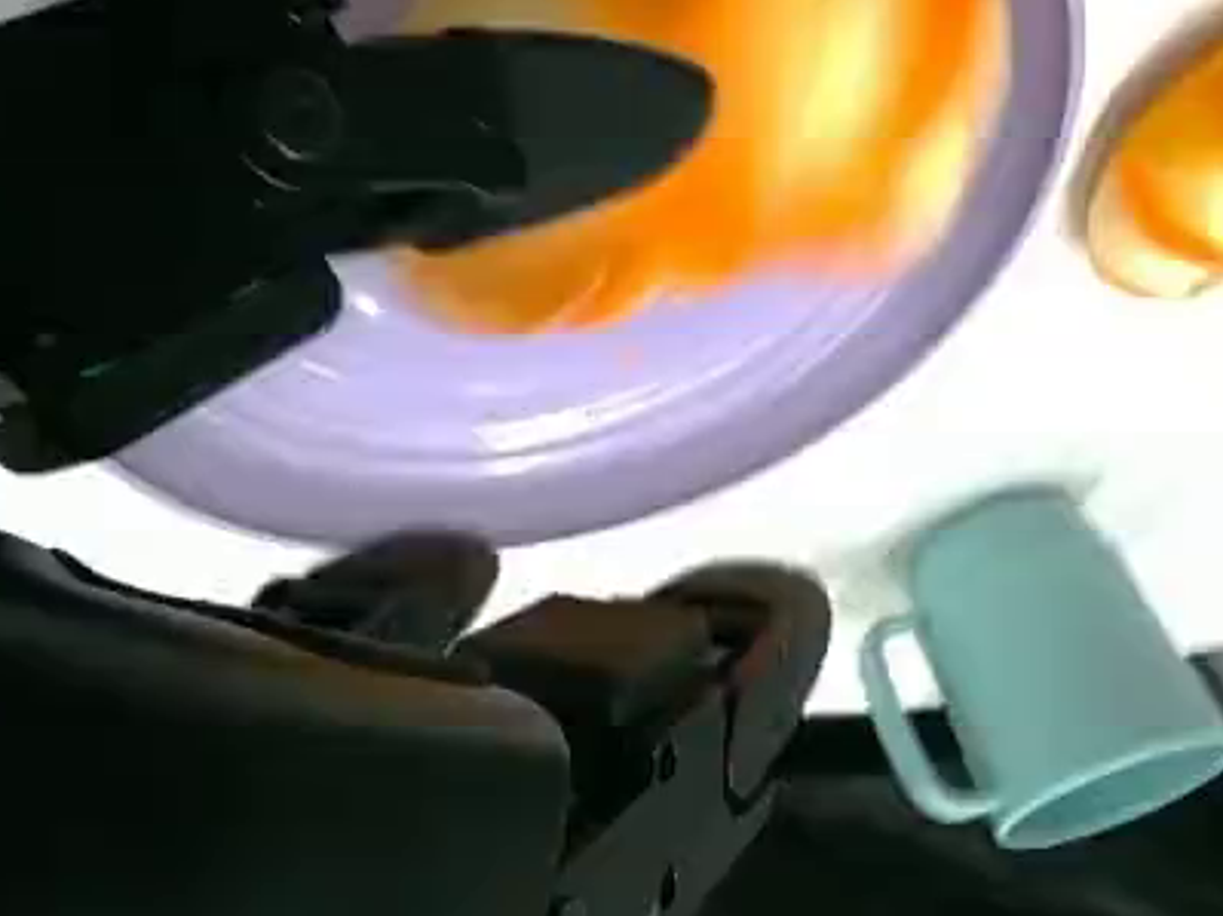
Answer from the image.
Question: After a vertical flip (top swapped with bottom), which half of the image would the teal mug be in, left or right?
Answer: right

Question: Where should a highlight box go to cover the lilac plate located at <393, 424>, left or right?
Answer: left

